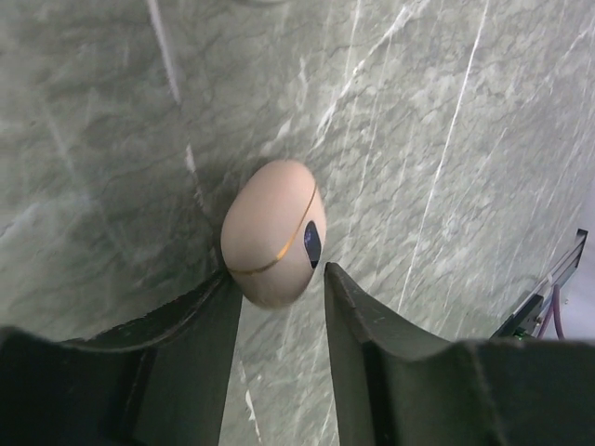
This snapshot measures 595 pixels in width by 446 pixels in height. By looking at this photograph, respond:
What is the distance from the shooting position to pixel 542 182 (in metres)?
0.381

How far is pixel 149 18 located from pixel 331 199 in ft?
0.347

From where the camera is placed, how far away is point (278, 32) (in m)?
0.131

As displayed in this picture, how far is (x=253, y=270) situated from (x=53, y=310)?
6.3 cm

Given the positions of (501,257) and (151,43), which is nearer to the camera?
(151,43)

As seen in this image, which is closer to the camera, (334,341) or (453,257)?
(334,341)

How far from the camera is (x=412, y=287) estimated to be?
262 mm

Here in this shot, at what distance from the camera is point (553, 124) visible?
0.348m

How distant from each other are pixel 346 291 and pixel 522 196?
327 mm

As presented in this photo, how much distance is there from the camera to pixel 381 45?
0.167 meters

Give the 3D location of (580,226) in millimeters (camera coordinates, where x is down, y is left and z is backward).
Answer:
(2, -485, -613)

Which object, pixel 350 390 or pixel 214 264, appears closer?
pixel 350 390

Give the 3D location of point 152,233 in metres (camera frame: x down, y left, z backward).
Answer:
(0.003, 0.049, -0.124)

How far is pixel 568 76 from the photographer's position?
0.335 metres

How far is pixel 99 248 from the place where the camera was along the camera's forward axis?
0.115 m

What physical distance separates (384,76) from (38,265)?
160 mm

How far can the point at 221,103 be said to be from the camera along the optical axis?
126 mm

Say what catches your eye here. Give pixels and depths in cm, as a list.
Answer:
- pale-beige stubby earbud (270, 232): 11.7 cm
